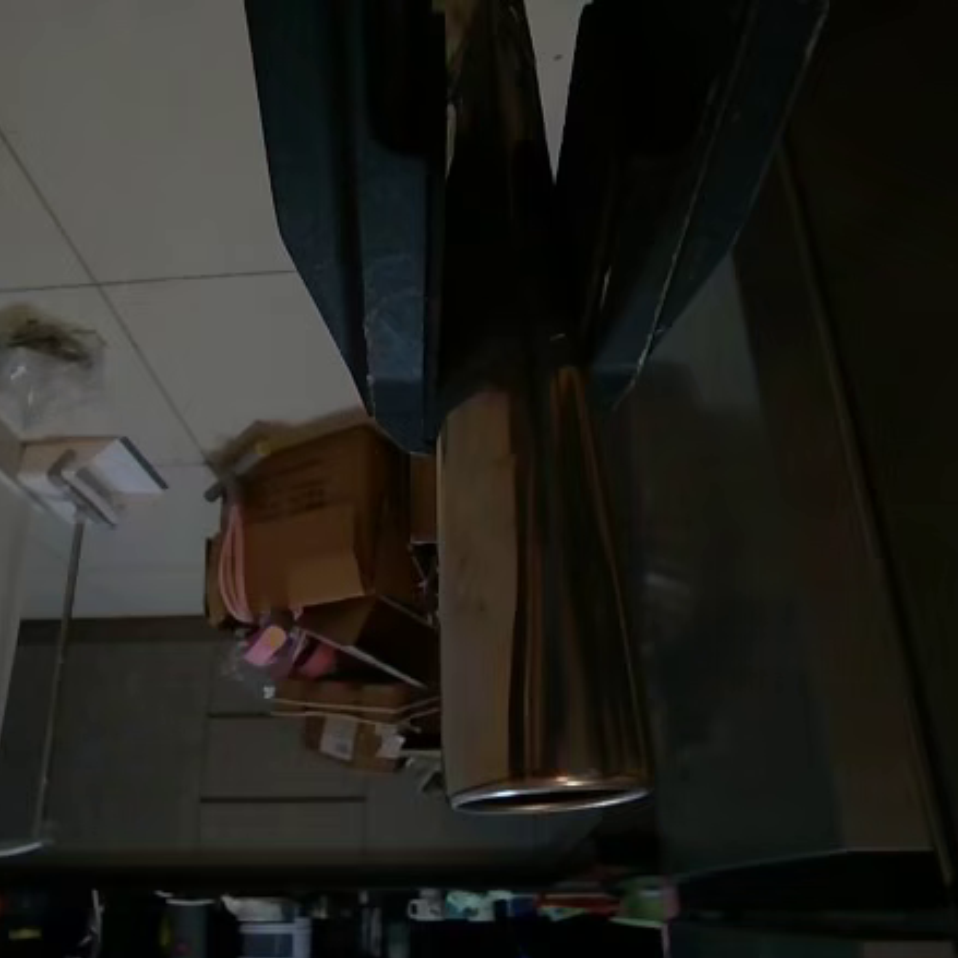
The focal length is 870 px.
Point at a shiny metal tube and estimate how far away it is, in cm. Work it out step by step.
Pixel: (544, 703)
Opposite edges: (440, 602), (618, 580)
Size in the image = sqrt((618 - 440)**2 + (602 - 580)**2) = 179 px
True size ~ 1.5 cm
Depth = focal length * true size / size in the image = 870 * 1.5 / 179 = 7.3 cm
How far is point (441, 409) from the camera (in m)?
0.082
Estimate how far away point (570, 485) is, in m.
0.073
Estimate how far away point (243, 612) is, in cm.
155.2
